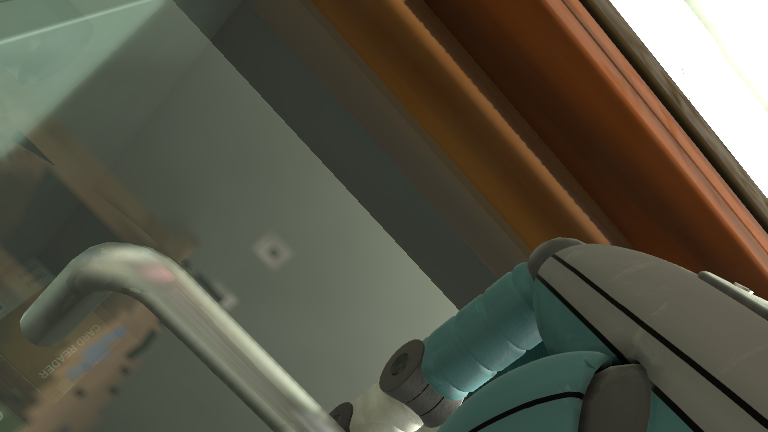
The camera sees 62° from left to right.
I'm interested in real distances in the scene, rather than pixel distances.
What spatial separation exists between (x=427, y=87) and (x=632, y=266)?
10.97 inches

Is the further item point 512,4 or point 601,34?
point 601,34

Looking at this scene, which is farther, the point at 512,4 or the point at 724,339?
the point at 512,4

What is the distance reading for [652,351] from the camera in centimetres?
7.5

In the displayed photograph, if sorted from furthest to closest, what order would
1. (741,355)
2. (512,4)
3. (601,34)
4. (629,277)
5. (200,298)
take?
(601,34)
(512,4)
(200,298)
(629,277)
(741,355)

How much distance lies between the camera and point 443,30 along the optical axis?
14.75 inches

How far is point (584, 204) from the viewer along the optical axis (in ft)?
1.26

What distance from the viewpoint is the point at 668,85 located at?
18.53 inches

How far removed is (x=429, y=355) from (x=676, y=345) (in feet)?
0.21

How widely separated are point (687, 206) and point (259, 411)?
1.091 feet

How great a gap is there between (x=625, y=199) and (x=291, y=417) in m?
0.32

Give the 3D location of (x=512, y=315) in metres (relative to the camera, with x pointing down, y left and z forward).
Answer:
(0.019, -0.024, 0.121)

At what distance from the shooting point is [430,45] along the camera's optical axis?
1.159 ft

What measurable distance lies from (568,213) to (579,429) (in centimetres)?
30.8

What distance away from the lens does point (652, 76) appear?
44.6 centimetres

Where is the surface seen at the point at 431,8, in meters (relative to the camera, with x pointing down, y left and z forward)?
(-0.122, -0.028, 0.378)

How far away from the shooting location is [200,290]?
0.412 ft

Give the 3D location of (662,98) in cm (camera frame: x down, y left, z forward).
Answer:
(-8.2, -19.4, 44.8)

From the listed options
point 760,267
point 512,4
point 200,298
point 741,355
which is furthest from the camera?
point 760,267

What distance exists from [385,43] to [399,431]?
0.868 feet

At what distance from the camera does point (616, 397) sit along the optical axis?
7.4 cm

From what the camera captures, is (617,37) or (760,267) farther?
(617,37)

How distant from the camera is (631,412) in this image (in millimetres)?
71
